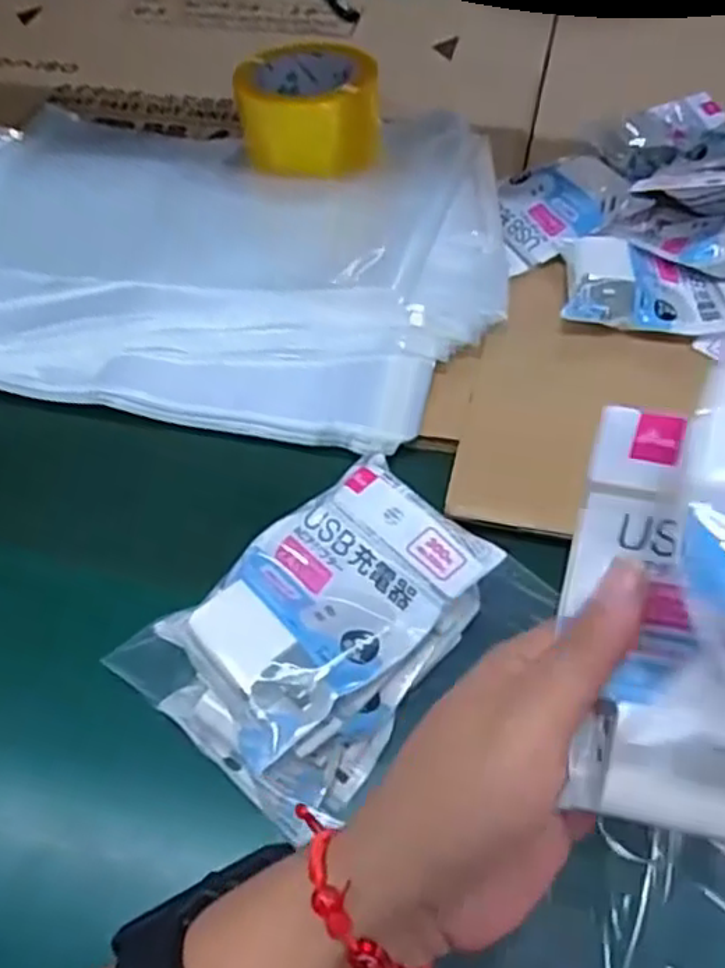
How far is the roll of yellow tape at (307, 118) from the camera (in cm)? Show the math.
Endpoints: (236, 110), (379, 110)
Real size ≈ 11.3 cm
Size in pixels = 379 − 236 = 143 px
Focal length ≈ 800 px
Distance from the camera = focal length × real size ÷ size in pixels = 800 × 11.3 ÷ 143 = 63.2 cm
